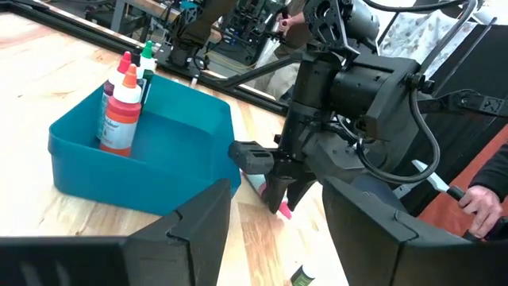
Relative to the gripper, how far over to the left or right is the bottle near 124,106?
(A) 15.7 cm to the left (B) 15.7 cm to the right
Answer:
A
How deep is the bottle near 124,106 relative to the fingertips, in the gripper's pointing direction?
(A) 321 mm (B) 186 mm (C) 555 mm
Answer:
B
